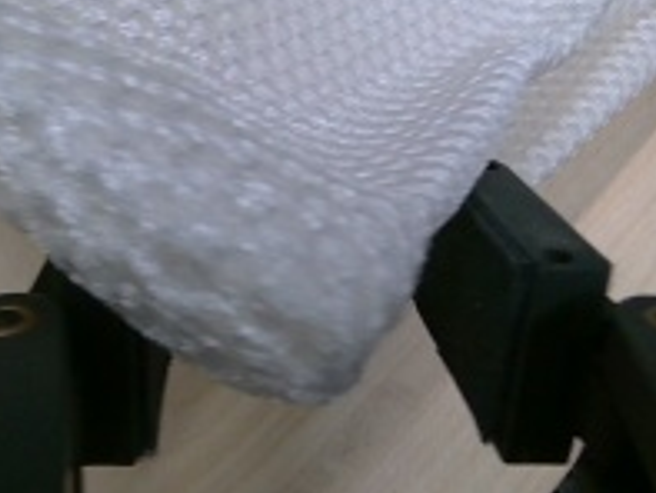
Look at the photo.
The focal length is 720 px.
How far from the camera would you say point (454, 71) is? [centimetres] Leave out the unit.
13.1
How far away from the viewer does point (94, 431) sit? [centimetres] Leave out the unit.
8.3
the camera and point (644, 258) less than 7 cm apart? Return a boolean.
false
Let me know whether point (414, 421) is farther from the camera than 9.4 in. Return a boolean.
false
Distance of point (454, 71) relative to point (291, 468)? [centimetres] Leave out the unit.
8.6
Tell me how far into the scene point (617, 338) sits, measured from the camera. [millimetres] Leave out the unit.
79
